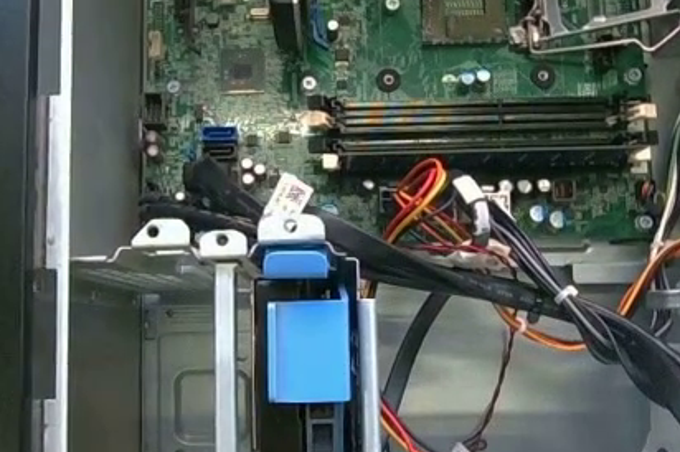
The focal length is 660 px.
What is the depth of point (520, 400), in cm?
31.9
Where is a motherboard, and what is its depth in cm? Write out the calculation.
Location: (339, 7)
Edge pixels: (146, 52), (641, 52)
Apparent size = 641 - 146 = 495 px
Real size ≈ 24.0 cm
Distance from the camera = focal length · real size / apparent size = 660 · 24.0 / 495 = 32.0 cm
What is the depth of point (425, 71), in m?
0.319
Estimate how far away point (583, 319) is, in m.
0.245
